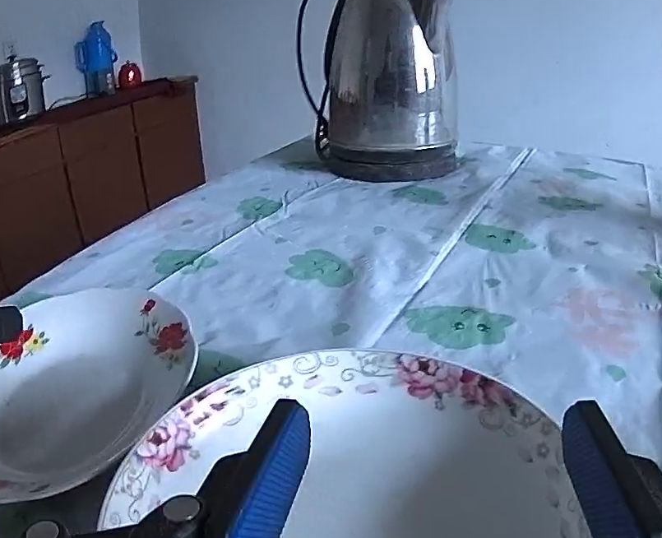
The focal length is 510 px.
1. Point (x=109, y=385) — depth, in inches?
~10.5 inches
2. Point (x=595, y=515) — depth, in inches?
~3.1 inches
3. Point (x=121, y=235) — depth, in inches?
~18.5 inches
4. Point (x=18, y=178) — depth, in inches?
~64.2 inches
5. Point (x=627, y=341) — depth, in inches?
~10.5 inches
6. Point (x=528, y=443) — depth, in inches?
~7.0 inches
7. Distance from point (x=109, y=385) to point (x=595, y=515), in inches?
~10.3 inches
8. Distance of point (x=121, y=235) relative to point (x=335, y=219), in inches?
~8.4 inches
